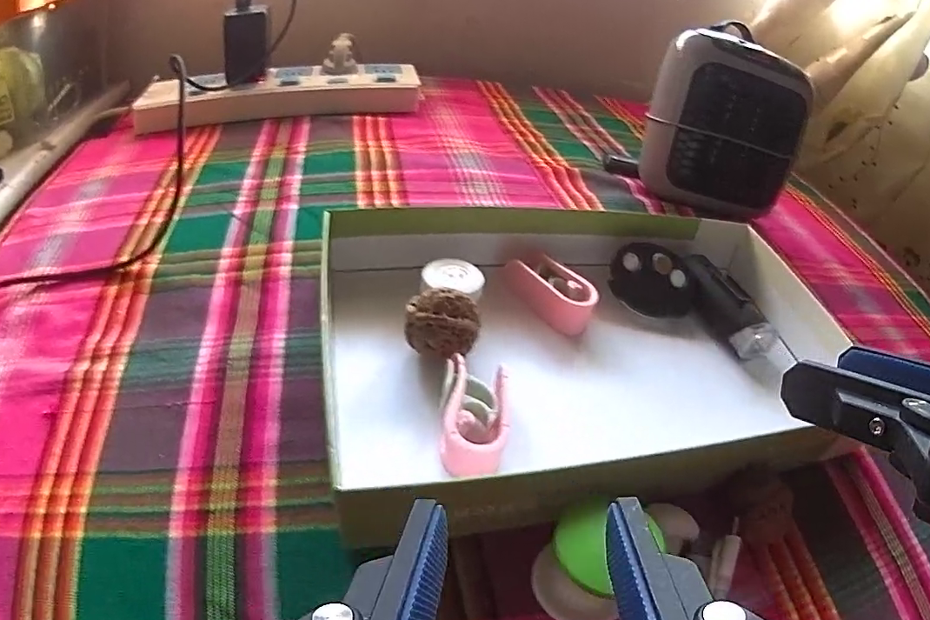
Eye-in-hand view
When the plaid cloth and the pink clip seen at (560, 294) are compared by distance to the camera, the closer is the plaid cloth.
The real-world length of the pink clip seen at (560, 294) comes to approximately 4.4cm.
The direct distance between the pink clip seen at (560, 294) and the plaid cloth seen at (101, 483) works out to 20.5cm.
